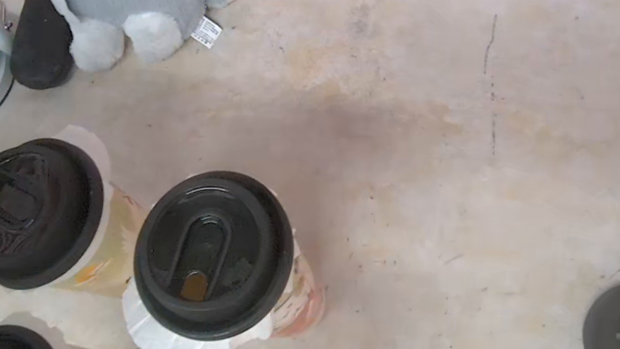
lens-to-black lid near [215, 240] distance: 25.7 cm
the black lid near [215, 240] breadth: 8.3 cm
